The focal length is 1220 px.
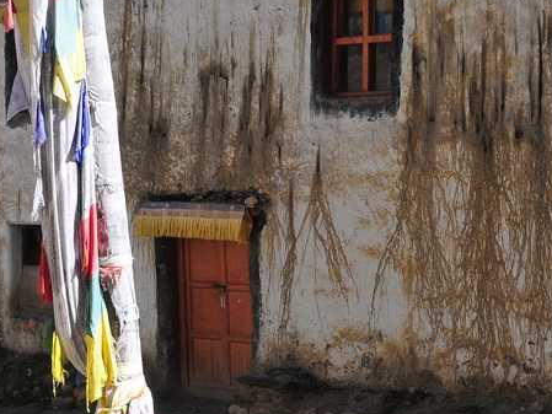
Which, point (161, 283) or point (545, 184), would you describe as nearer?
point (545, 184)

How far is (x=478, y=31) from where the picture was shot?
28.2 feet

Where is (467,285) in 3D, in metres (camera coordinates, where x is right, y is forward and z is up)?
(1.38, 8.71, -0.57)

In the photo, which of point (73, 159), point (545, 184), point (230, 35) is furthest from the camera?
point (230, 35)

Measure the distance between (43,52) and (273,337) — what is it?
4.77 metres

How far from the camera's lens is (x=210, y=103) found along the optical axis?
1024cm

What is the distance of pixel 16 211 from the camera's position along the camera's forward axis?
11864 mm

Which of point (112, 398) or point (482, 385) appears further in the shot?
point (482, 385)

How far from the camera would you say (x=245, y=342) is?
1029 centimetres

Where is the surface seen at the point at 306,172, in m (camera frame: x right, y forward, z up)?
(0.24, 9.63, 0.27)

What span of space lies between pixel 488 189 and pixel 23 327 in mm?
5282

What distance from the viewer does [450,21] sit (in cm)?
876

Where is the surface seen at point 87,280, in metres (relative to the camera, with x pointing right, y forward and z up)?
(-0.87, 5.69, -0.34)

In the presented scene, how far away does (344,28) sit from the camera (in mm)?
9620

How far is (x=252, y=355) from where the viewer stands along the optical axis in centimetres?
1012

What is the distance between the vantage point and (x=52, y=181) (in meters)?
5.65

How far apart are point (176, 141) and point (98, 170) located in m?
4.76

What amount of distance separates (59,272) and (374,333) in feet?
13.4

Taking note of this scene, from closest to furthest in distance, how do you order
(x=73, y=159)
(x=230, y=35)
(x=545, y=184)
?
1. (x=73, y=159)
2. (x=545, y=184)
3. (x=230, y=35)

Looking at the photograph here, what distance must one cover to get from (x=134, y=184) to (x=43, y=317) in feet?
6.06

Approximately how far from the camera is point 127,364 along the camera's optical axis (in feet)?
18.7

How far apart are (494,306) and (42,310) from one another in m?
5.09
